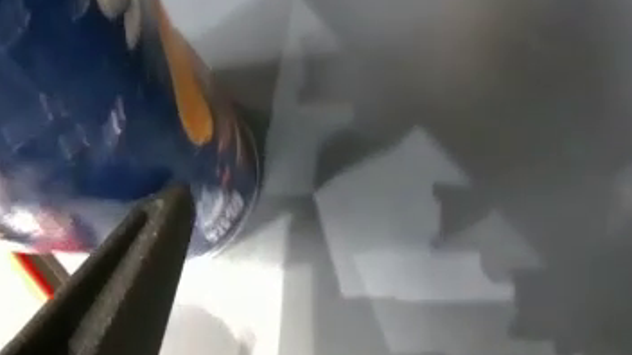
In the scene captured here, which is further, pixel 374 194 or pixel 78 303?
pixel 374 194

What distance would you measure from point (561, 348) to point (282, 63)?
0.483ft

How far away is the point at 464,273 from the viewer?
206 millimetres

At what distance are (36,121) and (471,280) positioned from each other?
0.522 feet

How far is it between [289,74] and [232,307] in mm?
89

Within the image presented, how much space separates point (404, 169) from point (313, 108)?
4.1 cm

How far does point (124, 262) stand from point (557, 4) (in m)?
0.205

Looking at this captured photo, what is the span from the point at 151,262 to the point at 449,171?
13.9 centimetres

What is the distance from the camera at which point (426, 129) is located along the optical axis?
22.1 centimetres

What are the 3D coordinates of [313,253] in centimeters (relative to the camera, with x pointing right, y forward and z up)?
(0.0, 21.0, -2.7)

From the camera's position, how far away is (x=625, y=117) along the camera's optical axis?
0.220m

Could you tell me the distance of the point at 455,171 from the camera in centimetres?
21.7

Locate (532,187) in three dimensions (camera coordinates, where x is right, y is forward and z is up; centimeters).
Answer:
(8.1, 21.4, -0.4)

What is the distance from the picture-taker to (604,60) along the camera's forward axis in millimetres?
227

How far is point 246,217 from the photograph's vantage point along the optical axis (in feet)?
0.688

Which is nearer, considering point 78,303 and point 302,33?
point 78,303

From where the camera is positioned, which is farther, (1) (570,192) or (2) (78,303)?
(1) (570,192)

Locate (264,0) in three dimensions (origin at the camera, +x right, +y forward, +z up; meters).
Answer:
(-0.019, 0.239, 0.069)

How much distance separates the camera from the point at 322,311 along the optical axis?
204 mm

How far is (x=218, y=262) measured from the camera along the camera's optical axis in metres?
0.210

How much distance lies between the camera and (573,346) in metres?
0.198
